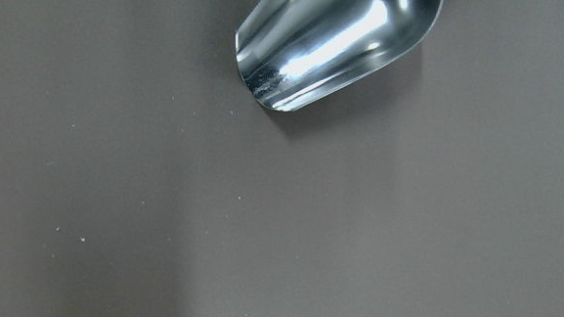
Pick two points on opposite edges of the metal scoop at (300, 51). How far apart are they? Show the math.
Real size ~ 11.7 cm
Endpoints: (237, 51), (408, 51)
Apparent size = 408 - 237 = 171 px
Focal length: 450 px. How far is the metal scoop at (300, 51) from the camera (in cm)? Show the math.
Depth = focal length * real size / apparent size = 450 * 11.7 / 171 = 30.8 cm
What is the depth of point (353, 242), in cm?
34.0
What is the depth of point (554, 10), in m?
0.34
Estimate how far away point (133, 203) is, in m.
0.33
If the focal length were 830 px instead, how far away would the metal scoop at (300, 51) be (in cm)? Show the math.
Depth = focal length * real size / apparent size = 830 * 11.7 / 171 = 56.8 cm
